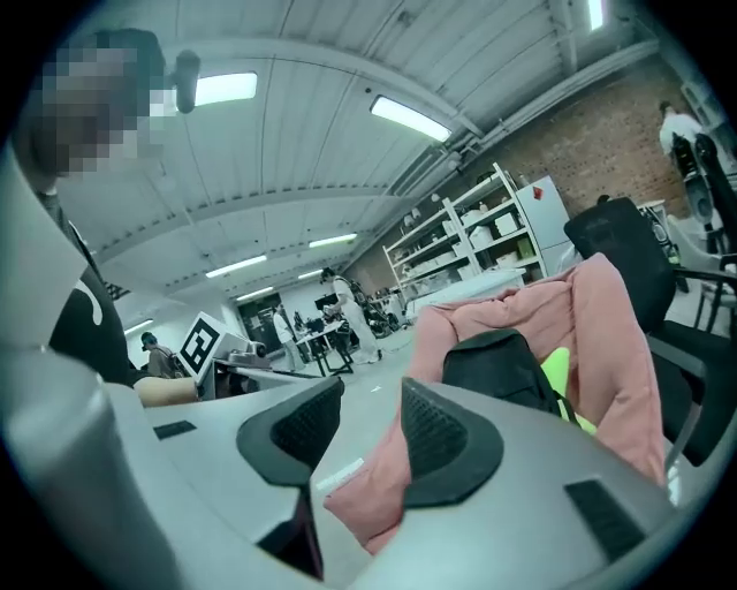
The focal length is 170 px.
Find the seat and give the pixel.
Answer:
(599, 323)

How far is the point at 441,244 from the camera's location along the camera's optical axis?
3.26 m

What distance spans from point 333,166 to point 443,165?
6.403ft

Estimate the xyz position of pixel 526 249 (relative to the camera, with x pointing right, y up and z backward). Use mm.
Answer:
(2385, 708, -2083)

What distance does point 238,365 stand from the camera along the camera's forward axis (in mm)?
166

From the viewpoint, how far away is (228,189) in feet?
5.64

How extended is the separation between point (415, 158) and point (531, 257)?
2.44m

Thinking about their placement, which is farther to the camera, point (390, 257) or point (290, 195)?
point (390, 257)

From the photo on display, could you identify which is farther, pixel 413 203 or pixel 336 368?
pixel 413 203

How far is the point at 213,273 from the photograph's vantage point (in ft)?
9.15

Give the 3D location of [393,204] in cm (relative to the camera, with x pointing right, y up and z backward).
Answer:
(55.1, 222.2, -393.1)

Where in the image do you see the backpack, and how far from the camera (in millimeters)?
(496, 362), 299 millimeters

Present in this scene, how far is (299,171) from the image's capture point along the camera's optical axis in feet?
6.80

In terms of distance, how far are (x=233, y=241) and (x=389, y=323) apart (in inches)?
160.19

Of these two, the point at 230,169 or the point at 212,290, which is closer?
the point at 230,169

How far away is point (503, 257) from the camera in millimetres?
2358

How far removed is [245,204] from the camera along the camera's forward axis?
2.04 m

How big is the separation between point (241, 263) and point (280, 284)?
1790 mm

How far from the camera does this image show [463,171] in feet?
8.73
